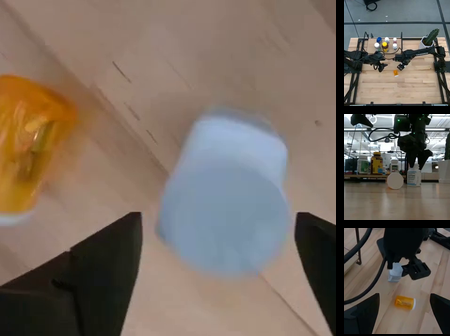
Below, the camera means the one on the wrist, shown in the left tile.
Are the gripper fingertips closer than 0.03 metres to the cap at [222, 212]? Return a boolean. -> True
